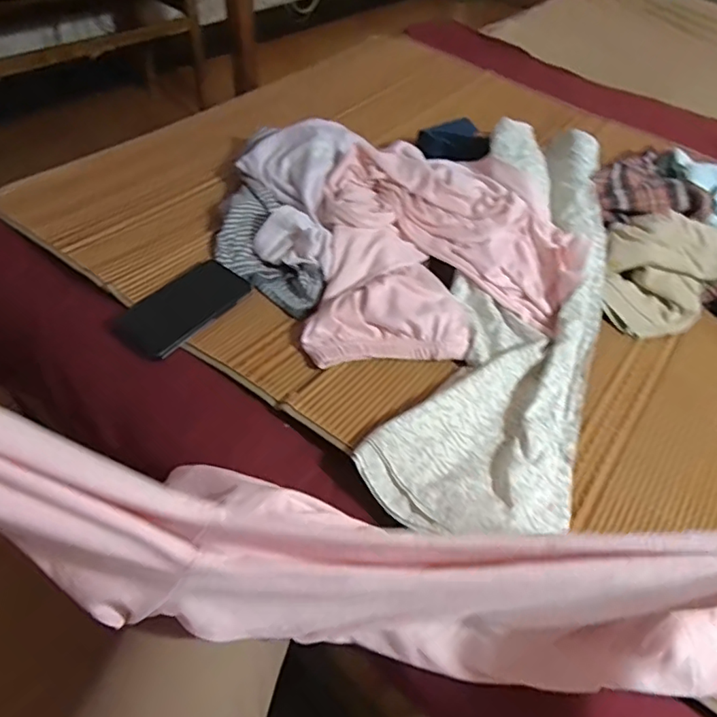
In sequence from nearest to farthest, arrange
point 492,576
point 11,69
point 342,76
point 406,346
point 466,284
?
point 492,576, point 406,346, point 466,284, point 342,76, point 11,69

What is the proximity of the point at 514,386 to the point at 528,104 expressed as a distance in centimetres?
74.9

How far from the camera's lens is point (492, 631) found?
1.366ft

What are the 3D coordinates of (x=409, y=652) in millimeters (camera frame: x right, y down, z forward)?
(41, 233, 430)

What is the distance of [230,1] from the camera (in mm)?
1395

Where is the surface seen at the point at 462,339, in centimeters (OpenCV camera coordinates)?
(12.2, -2.2, 63.1)

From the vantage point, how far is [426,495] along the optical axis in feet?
1.648

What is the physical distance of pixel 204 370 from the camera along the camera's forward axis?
0.599 meters

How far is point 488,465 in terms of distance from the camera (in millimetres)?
540

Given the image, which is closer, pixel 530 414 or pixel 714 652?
pixel 714 652

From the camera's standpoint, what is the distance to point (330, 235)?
2.330 ft

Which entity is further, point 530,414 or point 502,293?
point 502,293

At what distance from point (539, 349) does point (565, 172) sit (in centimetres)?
36.2

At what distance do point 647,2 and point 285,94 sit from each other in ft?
4.081

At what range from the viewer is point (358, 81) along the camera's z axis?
1057mm

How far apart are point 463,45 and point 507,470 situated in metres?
1.176

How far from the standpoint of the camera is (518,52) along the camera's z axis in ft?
4.487

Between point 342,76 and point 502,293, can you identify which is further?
point 342,76

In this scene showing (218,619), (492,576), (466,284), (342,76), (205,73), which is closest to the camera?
(492,576)

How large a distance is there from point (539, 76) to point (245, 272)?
3.472 ft

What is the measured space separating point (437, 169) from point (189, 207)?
14.27 inches

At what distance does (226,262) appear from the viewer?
2.311ft

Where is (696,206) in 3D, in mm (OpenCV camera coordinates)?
(490, -220, 784)
